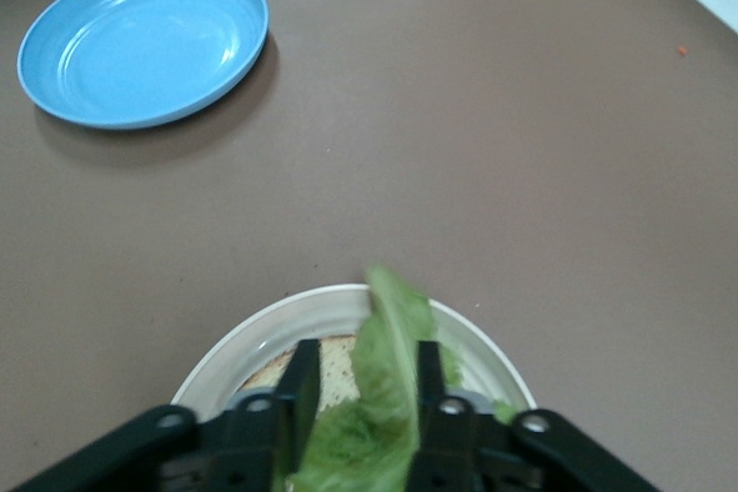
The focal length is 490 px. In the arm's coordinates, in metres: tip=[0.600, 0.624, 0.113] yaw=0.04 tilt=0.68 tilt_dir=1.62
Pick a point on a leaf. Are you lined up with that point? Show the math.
Leaf: pixel (388, 361)
Going straight down, the gripper lands at: (381, 409)
Error right in the picture ≈ 0.004 m
Error up in the picture ≈ 0.022 m
Picture right, in the arm's axes = (cos(yaw), sin(yaw)) = (cos(0.04), sin(0.04)) = (0.999, 0.040)
Picture up, in the arm's axes = (-sin(yaw), cos(yaw)) = (-0.040, 0.999)
Move = error right × picture right + error up × picture up = 0.004 × (0.999, 0.040) + 0.022 × (-0.040, 0.999) = (0.003, 0.022) m
Target = tip + move = (0.600, 0.624) + (0.003, 0.022) = (0.603, 0.646) m
Distance to move = √(0.003² + 0.022²) = 0.022 m
Lined up (within 0.02 m)? 0.022 ≥ 0.02, so no
